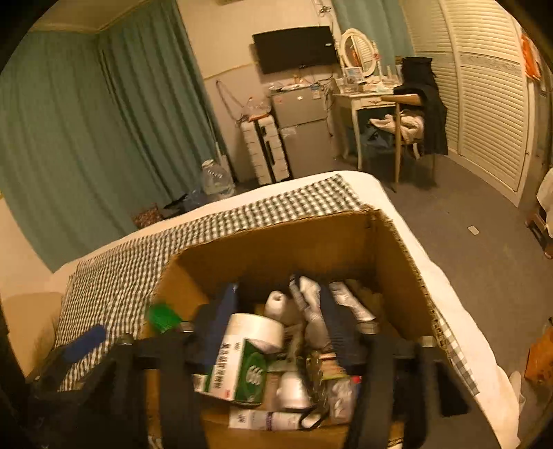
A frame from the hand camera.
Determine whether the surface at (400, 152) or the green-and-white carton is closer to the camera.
The green-and-white carton
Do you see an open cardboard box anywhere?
Yep
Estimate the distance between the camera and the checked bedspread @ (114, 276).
About 49.4 cm
